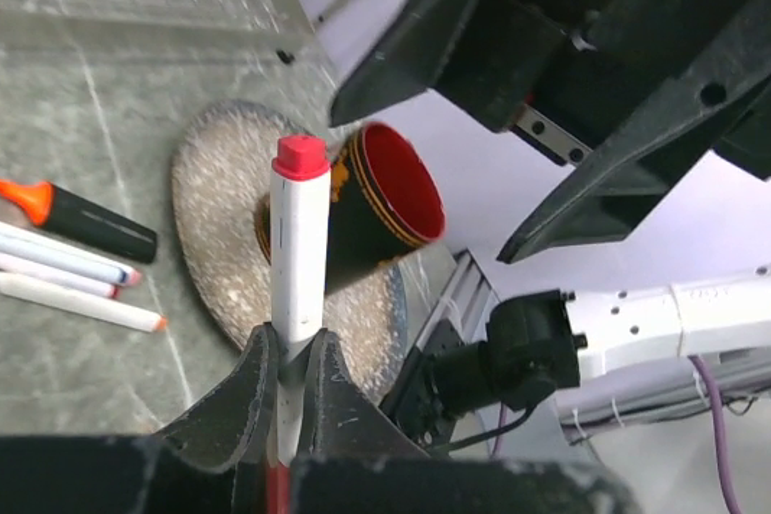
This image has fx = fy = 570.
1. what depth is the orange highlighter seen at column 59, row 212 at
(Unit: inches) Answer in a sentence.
The camera is separated from the orange highlighter seen at column 59, row 212 by 12.2 in.
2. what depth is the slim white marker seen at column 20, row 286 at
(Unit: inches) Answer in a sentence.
The camera is separated from the slim white marker seen at column 20, row 286 by 11.1 in.
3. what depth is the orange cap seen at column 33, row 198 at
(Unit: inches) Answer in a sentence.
The camera is separated from the orange cap seen at column 33, row 198 by 11.9 in.
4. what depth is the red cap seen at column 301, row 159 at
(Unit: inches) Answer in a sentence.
The camera is separated from the red cap seen at column 301, row 159 by 4.6 in.
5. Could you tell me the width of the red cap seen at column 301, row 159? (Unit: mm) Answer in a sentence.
A grasp on the red cap seen at column 301, row 159 requires a jaw opening of about 11 mm.
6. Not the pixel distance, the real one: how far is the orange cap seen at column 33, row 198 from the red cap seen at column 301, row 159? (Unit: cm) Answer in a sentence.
The actual distance between the orange cap seen at column 33, row 198 and the red cap seen at column 301, row 159 is close to 24.1 cm.
